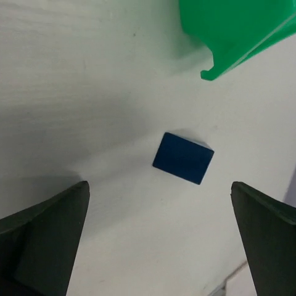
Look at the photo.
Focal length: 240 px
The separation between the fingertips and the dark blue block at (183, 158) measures 39 mm.
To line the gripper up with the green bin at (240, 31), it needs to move 38 mm right.
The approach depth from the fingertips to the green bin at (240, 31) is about 36 mm.
